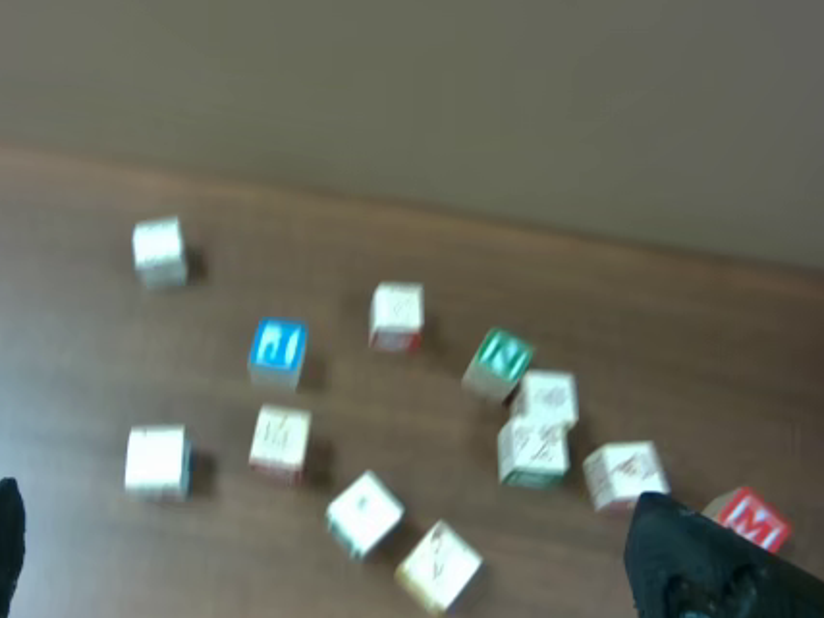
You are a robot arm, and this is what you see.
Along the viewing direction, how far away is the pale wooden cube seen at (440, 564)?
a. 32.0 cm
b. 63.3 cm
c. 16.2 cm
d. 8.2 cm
a.
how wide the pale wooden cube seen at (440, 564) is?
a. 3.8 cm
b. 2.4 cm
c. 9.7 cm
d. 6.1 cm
a.
